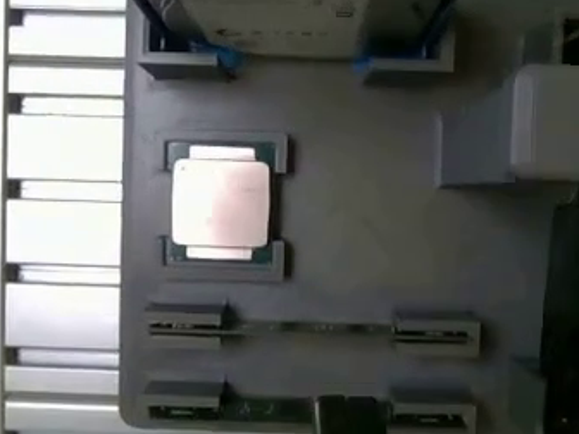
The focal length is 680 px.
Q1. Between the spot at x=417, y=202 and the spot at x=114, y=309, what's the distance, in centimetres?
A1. Around 15.0 centimetres.

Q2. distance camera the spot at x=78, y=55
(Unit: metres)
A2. Around 0.318 metres.

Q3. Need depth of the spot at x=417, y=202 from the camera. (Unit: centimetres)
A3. Around 30.6 centimetres.

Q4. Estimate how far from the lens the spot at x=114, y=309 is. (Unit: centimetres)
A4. Around 32.0 centimetres.

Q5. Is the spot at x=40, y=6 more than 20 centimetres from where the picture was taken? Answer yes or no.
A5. Yes.

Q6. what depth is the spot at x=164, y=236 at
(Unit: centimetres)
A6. Around 30.4 centimetres.

